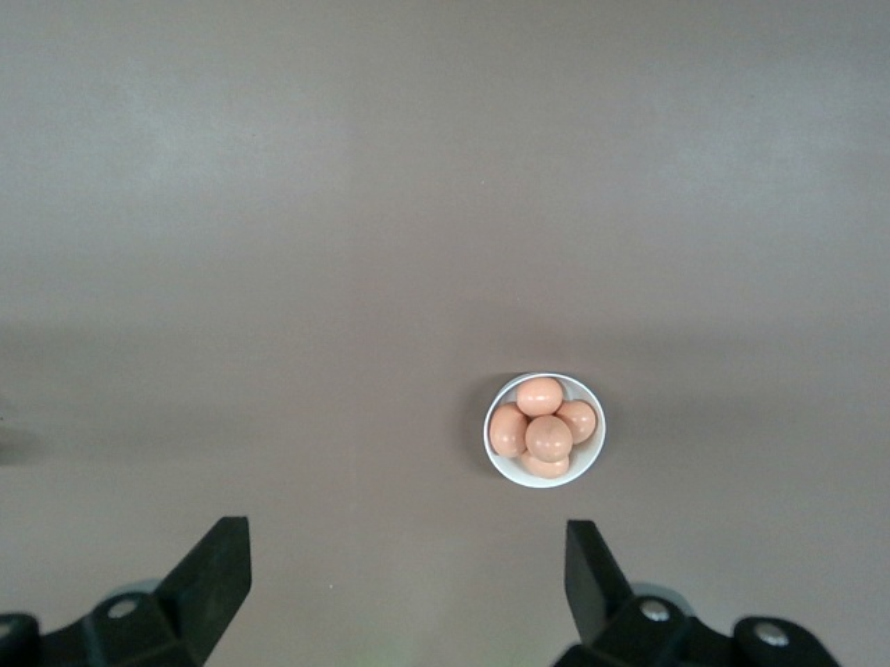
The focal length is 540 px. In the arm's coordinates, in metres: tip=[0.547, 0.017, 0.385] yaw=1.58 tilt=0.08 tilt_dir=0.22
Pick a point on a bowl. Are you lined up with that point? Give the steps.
Bowl: at (494, 453)
Going straight down, the gripper lands at: (427, 323)
Error right in the image ≈ 0.063 m
Error up in the image ≈ -0.126 m
Image right, in the arm's axes = (cos(yaw), sin(yaw)) = (cos(1.58), sin(1.58)) = (-0.009, 1.000)
Image up, in the arm's axes = (-sin(yaw), cos(yaw)) = (-1.000, -0.009)
Move = error right × image right + error up × image up = 0.063 × (-0.009, 1.000) + (-0.126) × (-1.000, -0.009) = (0.125, 0.064) m
Goal = tip + move = (0.547, 0.017) + (0.125, 0.064) = (0.672, 0.081) m
Length of the move = √(0.125² + 0.064²) = 0.140 m
Lined up (within 0.02 m)? 0.140 ≥ 0.02, so no
